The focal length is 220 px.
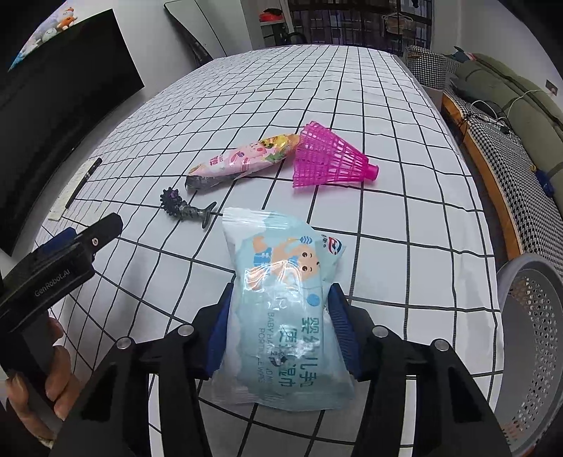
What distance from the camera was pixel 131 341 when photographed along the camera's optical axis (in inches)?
2.40

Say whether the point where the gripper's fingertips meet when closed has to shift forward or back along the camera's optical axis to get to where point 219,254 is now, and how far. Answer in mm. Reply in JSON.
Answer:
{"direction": "forward", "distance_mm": 30}

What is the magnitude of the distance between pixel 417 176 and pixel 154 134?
0.42 m

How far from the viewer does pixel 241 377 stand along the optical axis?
3.16 inches

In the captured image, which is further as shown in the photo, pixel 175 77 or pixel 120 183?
pixel 175 77

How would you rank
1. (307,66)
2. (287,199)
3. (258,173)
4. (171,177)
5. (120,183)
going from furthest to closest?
(307,66) → (120,183) → (171,177) → (258,173) → (287,199)

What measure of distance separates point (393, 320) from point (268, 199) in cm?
13.3

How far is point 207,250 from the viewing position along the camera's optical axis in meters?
0.16

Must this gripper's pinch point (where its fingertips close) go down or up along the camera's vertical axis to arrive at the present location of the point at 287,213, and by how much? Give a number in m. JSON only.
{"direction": "up", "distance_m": 0.058}

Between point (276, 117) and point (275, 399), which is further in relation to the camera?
point (276, 117)

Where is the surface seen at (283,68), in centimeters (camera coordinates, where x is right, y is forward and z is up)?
(0.1, 41.1, 42.4)

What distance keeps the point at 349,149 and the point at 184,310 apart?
0.18 m

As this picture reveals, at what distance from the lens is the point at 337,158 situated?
0.16m

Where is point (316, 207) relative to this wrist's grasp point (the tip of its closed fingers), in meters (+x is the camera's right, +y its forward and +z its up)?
(0.026, 0.039, 0.063)

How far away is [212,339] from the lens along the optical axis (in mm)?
74

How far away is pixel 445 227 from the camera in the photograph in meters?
0.14

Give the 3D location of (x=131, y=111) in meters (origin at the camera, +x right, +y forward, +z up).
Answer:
(-1.092, 1.071, 0.929)

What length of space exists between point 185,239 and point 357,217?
0.14 m

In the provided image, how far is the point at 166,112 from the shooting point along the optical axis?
1.238 feet

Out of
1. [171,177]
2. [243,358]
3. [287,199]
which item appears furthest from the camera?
[171,177]

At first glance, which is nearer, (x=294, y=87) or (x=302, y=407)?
(x=302, y=407)

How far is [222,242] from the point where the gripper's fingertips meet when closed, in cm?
6.9

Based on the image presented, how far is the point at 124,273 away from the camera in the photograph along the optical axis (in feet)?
0.54

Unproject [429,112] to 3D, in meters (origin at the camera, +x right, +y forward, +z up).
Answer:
(0.231, 0.237, 0.201)

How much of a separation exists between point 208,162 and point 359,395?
0.22m

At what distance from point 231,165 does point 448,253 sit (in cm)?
19.6

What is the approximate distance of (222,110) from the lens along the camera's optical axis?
1.007 feet
